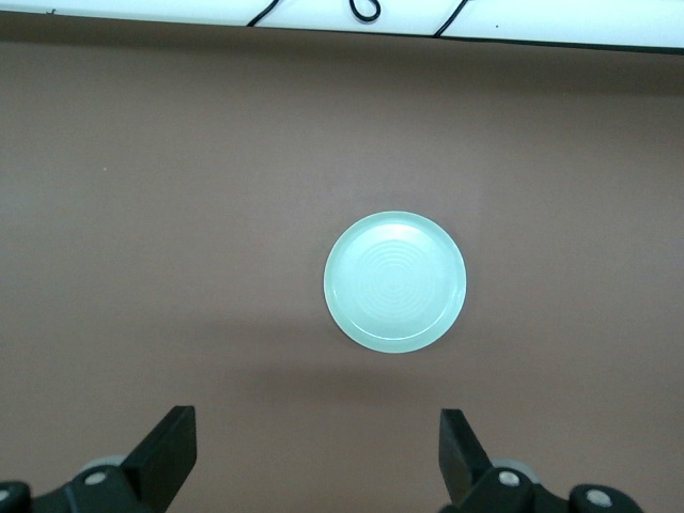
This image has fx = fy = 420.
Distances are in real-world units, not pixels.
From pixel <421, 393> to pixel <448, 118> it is fifteen inches.
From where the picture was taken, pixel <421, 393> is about twenty-two inches away.
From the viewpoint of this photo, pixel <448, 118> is twenty-one inches away.
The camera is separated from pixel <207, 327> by twenty-two inches.
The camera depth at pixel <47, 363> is twenty-two inches.
